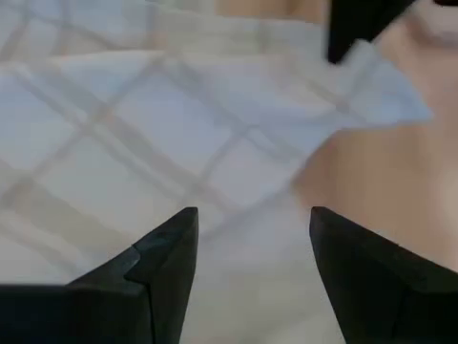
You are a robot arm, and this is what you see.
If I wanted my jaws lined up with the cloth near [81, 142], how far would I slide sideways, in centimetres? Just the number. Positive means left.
10.9

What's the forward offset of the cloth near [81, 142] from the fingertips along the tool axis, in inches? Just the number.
4.1

